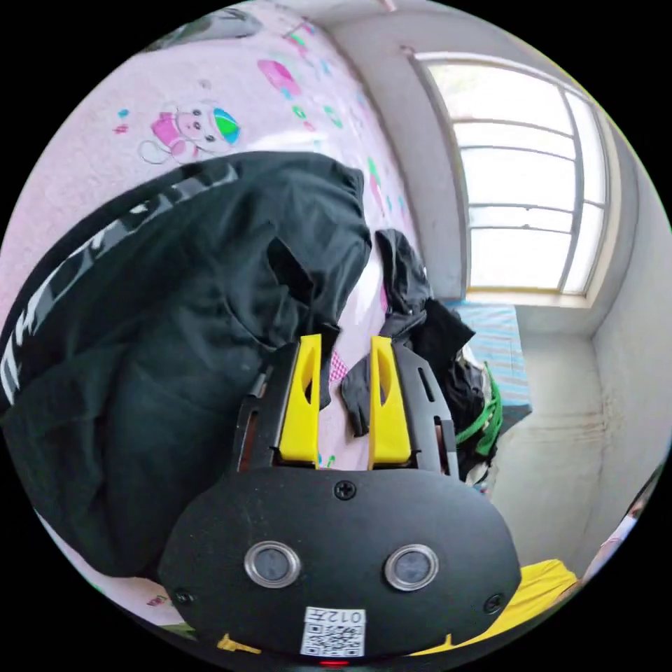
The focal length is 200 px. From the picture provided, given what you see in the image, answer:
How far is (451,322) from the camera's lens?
0.447 m

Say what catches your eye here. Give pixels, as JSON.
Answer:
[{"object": "black pants", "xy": [189, 301]}, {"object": "window", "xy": [525, 175]}, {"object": "pink patterned sheet", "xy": [91, 154]}]
